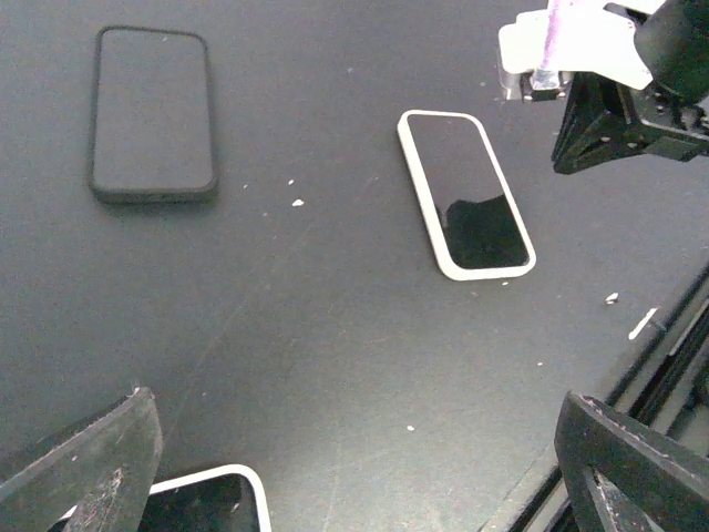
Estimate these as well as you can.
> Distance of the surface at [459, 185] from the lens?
Roughly 34.3 centimetres from the viewpoint.
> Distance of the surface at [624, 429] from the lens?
Roughly 7.3 centimetres from the viewpoint.
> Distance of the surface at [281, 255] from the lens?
Roughly 27.7 centimetres from the viewpoint.
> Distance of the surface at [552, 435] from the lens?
Roughly 27.3 centimetres from the viewpoint.
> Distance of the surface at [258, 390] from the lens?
Roughly 23.6 centimetres from the viewpoint.
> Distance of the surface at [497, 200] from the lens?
Roughly 34.3 centimetres from the viewpoint.
